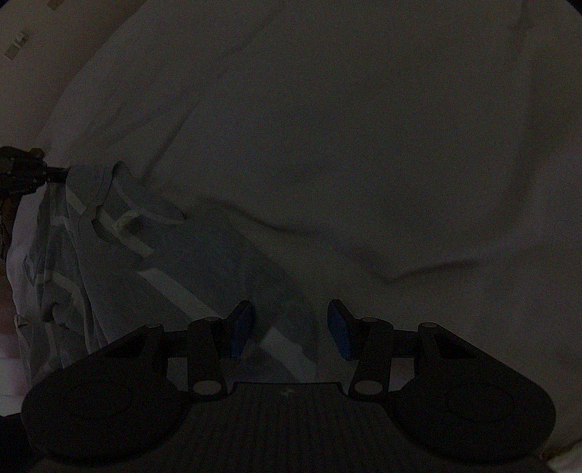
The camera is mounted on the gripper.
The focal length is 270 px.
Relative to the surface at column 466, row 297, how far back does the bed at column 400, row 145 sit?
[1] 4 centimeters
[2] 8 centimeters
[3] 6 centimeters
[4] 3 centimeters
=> [4] 3 centimeters
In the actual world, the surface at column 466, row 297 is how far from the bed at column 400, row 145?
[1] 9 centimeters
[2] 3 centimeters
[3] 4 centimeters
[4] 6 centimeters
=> [1] 9 centimeters
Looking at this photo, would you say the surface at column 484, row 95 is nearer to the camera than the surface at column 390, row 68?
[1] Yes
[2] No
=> [1] Yes
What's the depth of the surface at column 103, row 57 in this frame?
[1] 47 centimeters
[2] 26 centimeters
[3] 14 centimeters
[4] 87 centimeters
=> [1] 47 centimeters
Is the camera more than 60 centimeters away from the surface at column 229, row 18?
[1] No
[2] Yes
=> [1] No
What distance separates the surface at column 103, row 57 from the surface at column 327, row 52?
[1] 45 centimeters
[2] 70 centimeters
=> [2] 70 centimeters
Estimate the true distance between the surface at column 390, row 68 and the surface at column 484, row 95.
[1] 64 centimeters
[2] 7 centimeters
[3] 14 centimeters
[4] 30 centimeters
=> [2] 7 centimeters
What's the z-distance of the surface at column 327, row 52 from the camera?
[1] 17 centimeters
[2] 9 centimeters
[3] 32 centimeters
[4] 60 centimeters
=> [1] 17 centimeters
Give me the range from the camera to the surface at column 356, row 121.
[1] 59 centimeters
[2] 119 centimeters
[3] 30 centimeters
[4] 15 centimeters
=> [4] 15 centimeters
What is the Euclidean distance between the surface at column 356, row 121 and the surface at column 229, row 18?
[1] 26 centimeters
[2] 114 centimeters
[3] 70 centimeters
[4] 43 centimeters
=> [1] 26 centimeters
